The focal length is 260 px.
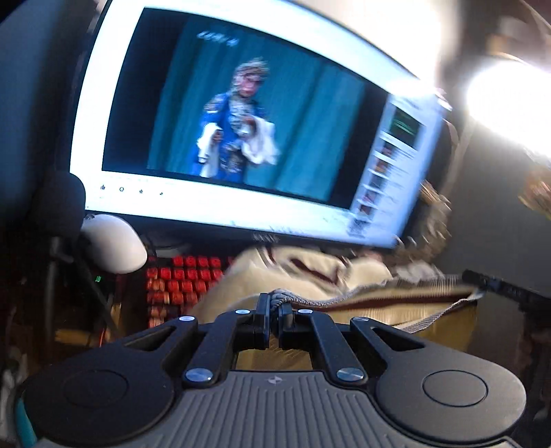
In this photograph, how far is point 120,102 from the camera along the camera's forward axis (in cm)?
23.6

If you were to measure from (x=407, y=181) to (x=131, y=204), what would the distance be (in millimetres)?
486

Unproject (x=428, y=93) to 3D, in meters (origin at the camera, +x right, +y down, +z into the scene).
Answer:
(0.295, -0.285, 0.371)

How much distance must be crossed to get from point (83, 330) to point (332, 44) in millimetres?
473

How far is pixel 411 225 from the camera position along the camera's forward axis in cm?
56.3

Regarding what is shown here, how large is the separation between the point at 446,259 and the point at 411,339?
57.9 centimetres

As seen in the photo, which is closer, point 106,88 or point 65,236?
point 65,236

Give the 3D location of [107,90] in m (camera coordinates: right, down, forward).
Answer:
(-0.206, -0.183, 0.221)

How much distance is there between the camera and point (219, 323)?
95 mm

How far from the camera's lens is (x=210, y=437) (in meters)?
0.037

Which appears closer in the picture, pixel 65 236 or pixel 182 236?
pixel 65 236

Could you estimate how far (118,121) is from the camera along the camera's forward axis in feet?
0.809

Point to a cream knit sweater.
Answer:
(302, 276)

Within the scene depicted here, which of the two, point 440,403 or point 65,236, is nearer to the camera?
point 440,403

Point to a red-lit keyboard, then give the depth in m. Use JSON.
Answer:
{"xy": [182, 279], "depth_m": 0.327}

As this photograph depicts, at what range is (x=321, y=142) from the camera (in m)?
0.358

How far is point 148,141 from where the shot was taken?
0.900 feet

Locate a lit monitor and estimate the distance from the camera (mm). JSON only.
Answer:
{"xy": [241, 121], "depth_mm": 306}

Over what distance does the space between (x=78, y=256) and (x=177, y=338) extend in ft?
0.666

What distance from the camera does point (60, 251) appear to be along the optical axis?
0.177 meters
